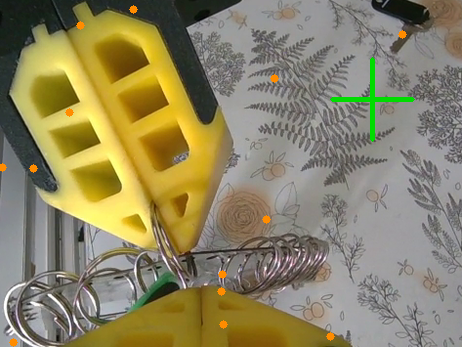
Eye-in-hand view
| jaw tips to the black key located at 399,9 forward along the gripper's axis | 28.0 centimetres |
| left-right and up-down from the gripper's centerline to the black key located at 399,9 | right 17.6 centimetres, up 5.2 centimetres |
